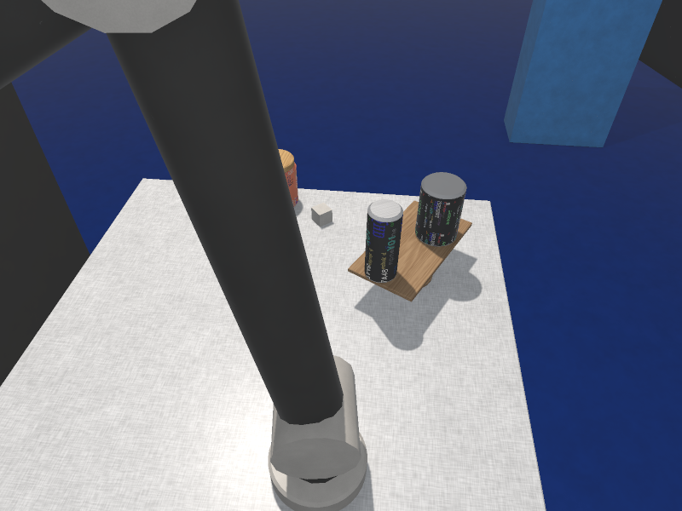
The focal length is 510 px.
dist the can located at [440, 209] to the block located at [321, 214] ... 27.8 cm
pixel [108, 210] distance from viewpoint ... 212.7 cm
depth reading for pixel [413, 231] ... 91.6 cm
sensor-to-block located at [321, 214] distance ... 101.9 cm
pixel [219, 246] → pixel [424, 257] length ... 55.6 cm
